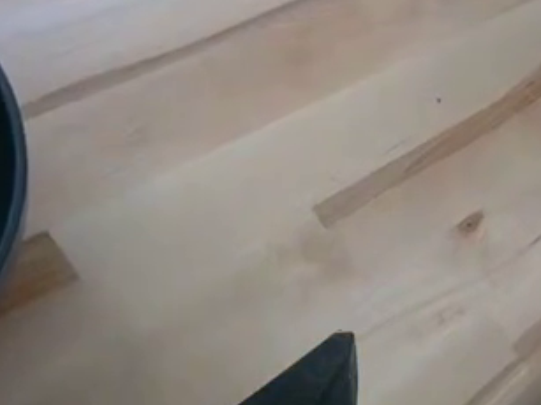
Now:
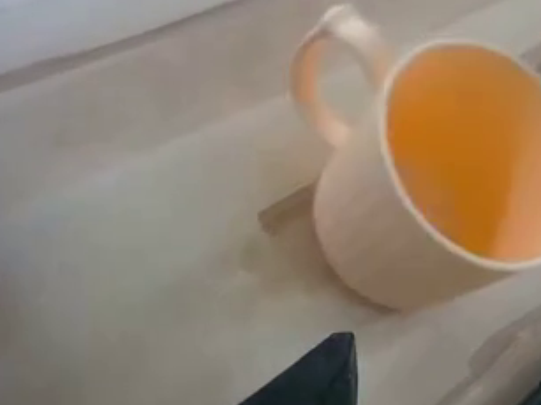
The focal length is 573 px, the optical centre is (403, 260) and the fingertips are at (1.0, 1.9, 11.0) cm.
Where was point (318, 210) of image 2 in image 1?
[371, 203]
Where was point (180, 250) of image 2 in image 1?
[245, 243]
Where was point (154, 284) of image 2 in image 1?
[221, 274]
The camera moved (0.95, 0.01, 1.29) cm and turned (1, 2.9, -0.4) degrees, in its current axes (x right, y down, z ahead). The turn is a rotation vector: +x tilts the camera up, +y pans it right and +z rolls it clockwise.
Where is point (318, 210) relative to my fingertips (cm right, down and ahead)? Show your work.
Same point in image 1: (371, 203)
Lens distortion: small
With the camera's turn undone = (371, 203) rotated by (-1, -2.9, 0.4) degrees = (342, 213)
Disparity in x = 342 − 318 = 24 px
Pixels from centre = 342 − 403 = -61 px
Depth = (focal length × move right − pixels from centre × move ahead) / disparity = (573 × 0.95 − (-61) × 1.29) / 24 = (544.35 − (-78.69)) / 24 = 623.04 / 24 = 26.0 cm
Right of the camera = (x − centre x) × depth / focal length = (318 − 403) × 26.0 / 573 = -3.9 cm
Down from the camera = (y − centre y) × depth / focal length = (210 − 260) × 26.0 / 573 = -2.3 cm
Offset = (right, down, depth) − fingertips = (-3.9, -2.3, 26.0) − (1.0, 1.9, 11.0) = (-4.9, -4.2, 15.0) cm
Between the fingers? no
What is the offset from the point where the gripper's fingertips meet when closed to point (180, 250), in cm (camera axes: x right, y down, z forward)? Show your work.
Same point in image 1: (245, 243)
Lens distortion: small
With the camera's turn undone = (245, 243) rotated by (-1, -2.9, 0.4) degrees = (213, 252)
Disparity in x = 213 − 180 = 33 px
Pixels from centre = 213 − 403 = -190 px
Depth = (focal length × move right − pixels from centre × move ahead) / disparity = (573 × 0.95 − (-190) × 1.29) / 33 = (544.35 − (-245.1)) / 33 = 789.45 / 33 = 23.9 cm
Right of the camera = (x − centre x) × depth / focal length = (180 − 403) × 23.9 / 573 = -9.3 cm
Down from the camera = (y − centre y) × depth / focal length = (250 − 260) × 23.9 / 573 = -0.4 cm
Offset = (right, down, depth) − fingertips = (-9.3, -0.4, 23.9) − (1.0, 1.9, 11.0) = (-10.3, -2.3, 12.9) cm
Between the fingers? no
